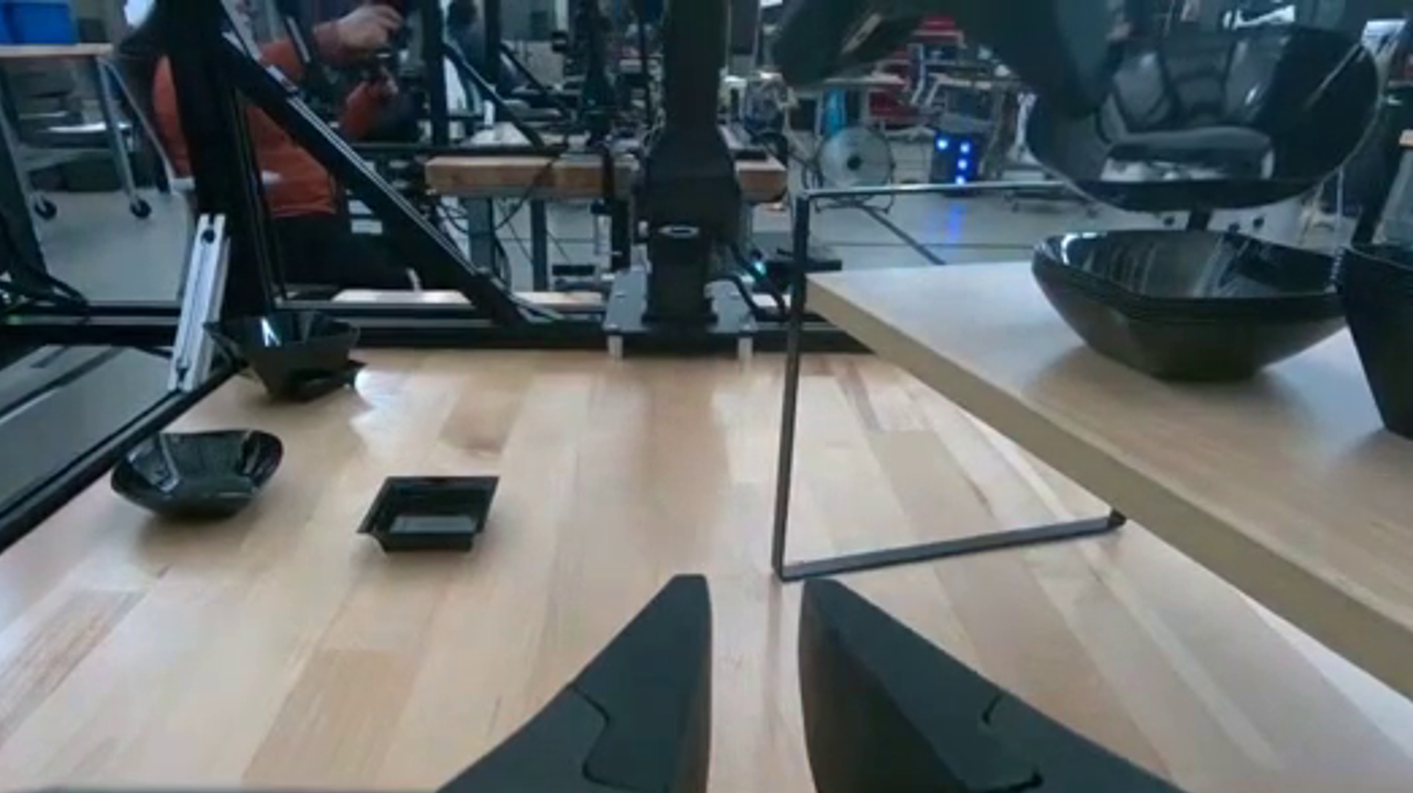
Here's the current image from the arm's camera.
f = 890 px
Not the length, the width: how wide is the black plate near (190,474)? That'd be about 9.0 centimeters.
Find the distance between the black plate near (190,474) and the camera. That's 53.5 centimeters.
